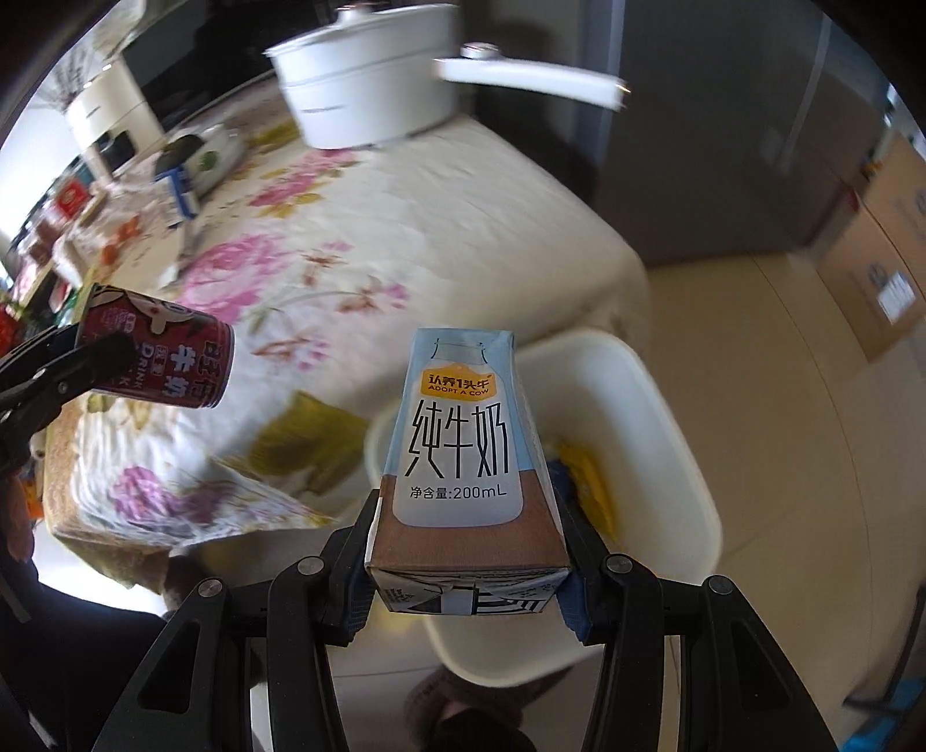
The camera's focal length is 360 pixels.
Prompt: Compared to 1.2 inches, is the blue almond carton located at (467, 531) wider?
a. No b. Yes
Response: b

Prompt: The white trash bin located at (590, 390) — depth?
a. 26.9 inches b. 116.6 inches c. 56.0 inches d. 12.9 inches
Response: d

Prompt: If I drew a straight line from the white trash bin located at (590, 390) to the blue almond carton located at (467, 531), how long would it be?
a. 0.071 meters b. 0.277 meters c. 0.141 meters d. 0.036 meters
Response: b

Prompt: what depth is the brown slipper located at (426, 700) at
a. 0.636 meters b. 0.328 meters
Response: b

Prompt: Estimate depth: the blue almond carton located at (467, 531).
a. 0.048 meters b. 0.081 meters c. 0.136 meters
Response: b

